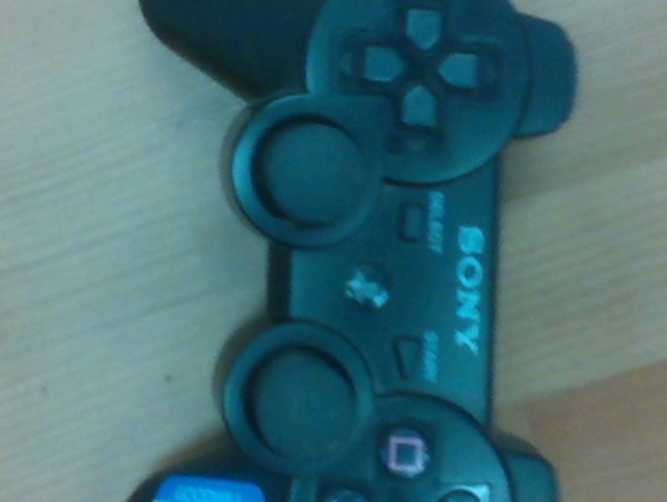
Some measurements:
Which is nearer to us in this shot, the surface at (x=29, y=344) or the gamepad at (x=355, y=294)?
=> Measured from the camera, the closer of the surface at (x=29, y=344) and the gamepad at (x=355, y=294) is the gamepad at (x=355, y=294).
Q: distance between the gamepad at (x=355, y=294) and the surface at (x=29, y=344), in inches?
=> The distance of the gamepad at (x=355, y=294) from the surface at (x=29, y=344) is about 3 in.
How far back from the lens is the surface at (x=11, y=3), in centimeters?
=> The distance between the lens and the surface at (x=11, y=3) is 27 cm.
